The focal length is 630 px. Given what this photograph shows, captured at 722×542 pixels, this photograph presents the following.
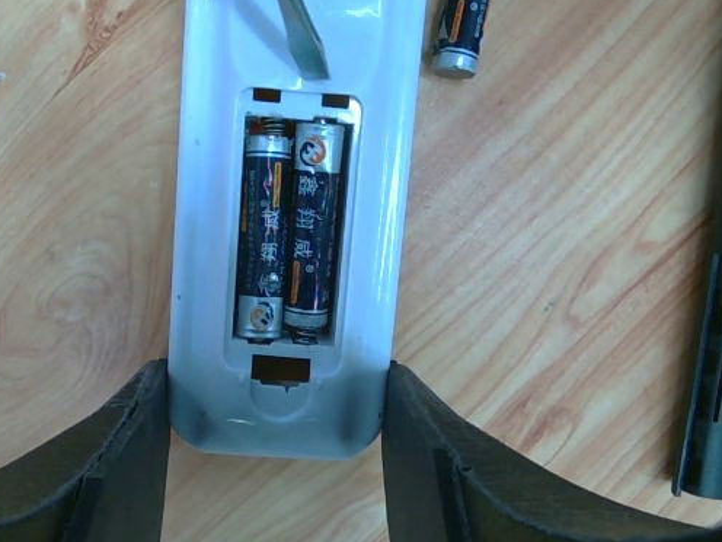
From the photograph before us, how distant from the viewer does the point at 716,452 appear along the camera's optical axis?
0.526 ft

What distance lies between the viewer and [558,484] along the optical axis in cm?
8.6

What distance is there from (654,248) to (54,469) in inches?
5.63

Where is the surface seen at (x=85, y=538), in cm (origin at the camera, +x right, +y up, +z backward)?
(-3.5, -3.4, -7.4)

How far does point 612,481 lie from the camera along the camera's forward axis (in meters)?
0.169

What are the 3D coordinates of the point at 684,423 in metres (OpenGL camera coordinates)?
(0.082, -0.039, -0.170)

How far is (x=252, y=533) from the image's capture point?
15.5 centimetres

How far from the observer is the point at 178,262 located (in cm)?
12.8

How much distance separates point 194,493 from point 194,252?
6.5cm

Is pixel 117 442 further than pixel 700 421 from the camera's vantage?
No

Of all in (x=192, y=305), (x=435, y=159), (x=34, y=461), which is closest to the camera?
(x=34, y=461)

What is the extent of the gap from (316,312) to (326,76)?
0.047 metres

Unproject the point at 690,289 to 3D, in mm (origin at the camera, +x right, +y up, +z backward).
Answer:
(80, -5, -165)

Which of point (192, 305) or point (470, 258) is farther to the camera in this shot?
point (470, 258)

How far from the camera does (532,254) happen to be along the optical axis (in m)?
0.158

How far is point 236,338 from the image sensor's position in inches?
5.14

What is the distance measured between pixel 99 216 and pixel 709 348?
0.485 feet

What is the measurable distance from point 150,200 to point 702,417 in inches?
5.61

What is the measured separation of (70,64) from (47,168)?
2.4 centimetres

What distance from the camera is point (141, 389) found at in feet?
0.388

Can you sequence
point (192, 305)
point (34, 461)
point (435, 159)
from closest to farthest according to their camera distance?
point (34, 461) → point (192, 305) → point (435, 159)

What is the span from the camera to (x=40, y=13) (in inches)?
5.25

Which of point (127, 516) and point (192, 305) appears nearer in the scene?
point (127, 516)
